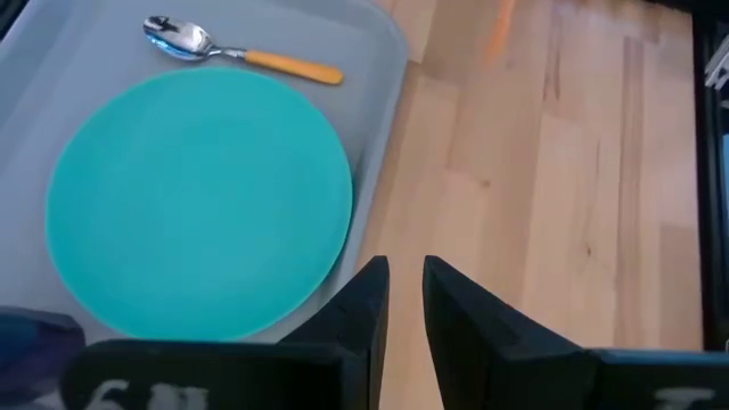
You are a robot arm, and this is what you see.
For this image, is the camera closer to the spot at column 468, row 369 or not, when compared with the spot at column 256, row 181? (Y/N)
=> Y.
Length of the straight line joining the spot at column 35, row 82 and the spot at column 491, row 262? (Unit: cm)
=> 46.4 cm.
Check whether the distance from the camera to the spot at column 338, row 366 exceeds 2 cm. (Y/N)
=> Y.
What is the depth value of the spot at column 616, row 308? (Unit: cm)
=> 35.0 cm.
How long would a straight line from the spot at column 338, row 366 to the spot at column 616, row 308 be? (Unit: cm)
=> 40.5 cm.
